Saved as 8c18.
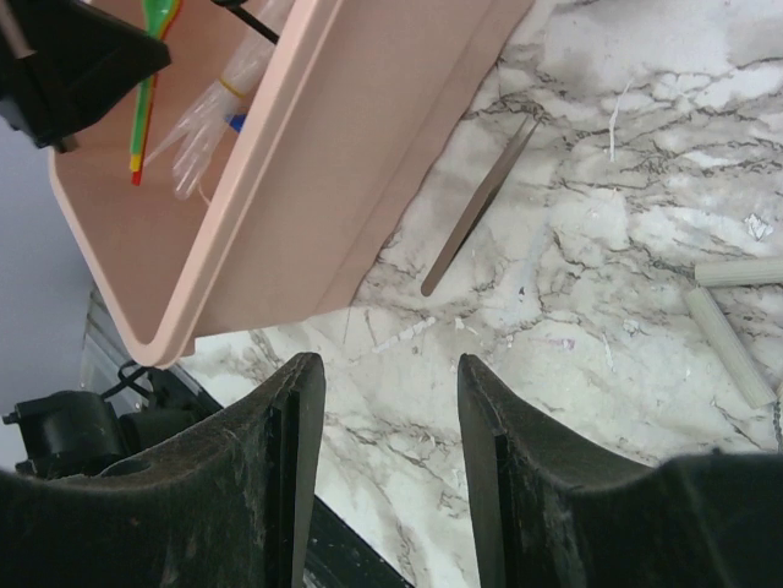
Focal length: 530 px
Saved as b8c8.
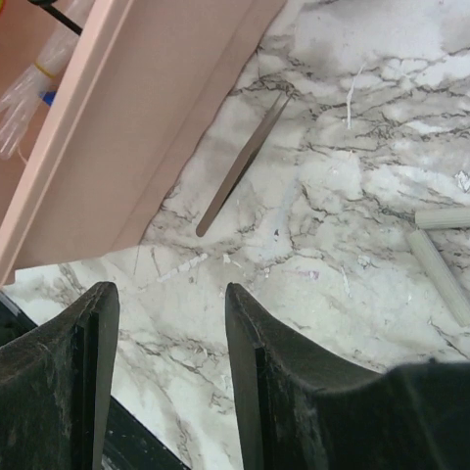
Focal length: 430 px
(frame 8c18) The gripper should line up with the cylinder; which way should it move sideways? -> Right
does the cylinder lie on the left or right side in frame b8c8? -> Right
